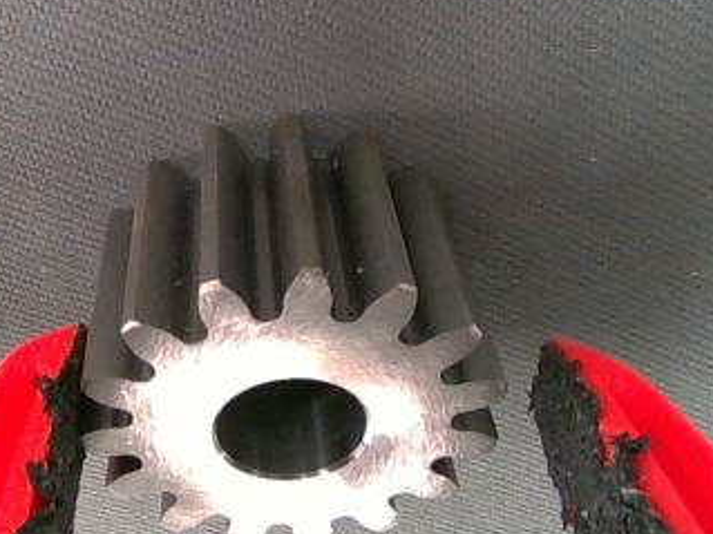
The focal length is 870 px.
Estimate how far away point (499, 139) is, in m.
0.095
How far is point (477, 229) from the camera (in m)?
0.102
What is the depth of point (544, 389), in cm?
9.2
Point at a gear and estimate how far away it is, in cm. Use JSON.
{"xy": [293, 369], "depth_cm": 7.9}
